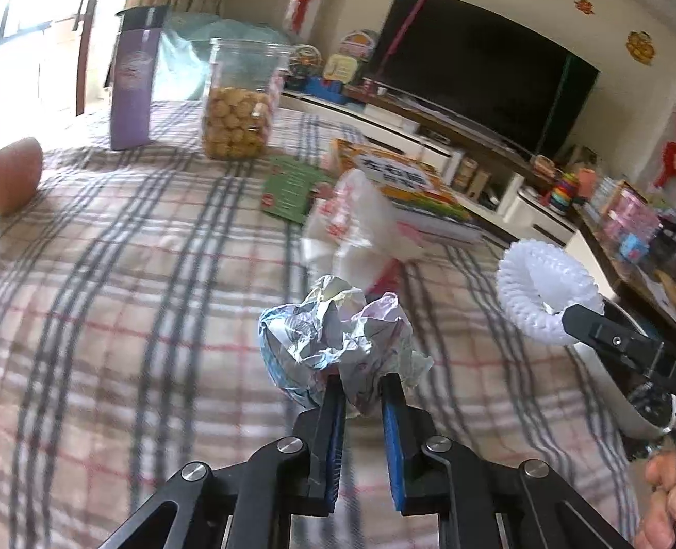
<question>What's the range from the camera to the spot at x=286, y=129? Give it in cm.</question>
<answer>The depth is 49 cm.</answer>
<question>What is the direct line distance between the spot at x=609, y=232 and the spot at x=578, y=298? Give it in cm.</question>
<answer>Straight line: 112 cm.</answer>
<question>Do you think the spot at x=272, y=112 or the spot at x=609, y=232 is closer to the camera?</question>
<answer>That's the spot at x=272, y=112.</answer>
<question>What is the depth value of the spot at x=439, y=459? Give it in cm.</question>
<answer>6 cm from the camera.</answer>
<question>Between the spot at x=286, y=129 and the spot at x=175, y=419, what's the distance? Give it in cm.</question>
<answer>roughly 47 cm</answer>
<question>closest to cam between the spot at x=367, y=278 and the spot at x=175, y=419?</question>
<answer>Going with the spot at x=175, y=419.</answer>
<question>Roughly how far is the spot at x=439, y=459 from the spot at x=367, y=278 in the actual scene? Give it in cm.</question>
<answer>Straight line: 15 cm.</answer>
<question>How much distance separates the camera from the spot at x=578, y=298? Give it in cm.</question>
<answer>16 cm from the camera.</answer>
